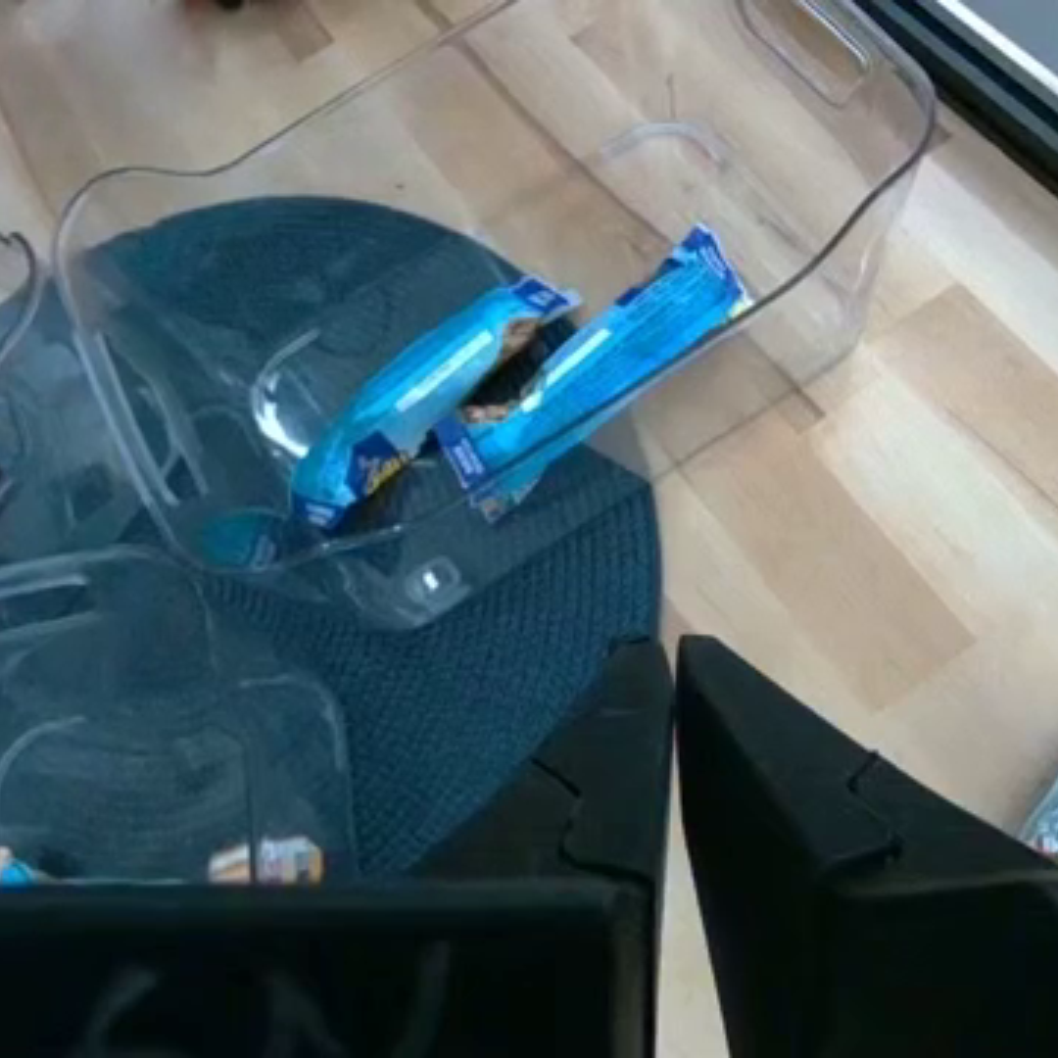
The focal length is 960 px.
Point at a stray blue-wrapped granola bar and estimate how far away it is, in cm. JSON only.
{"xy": [506, 439], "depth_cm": 34.5}
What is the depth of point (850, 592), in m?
0.331
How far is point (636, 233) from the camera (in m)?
0.402
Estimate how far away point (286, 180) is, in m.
0.450
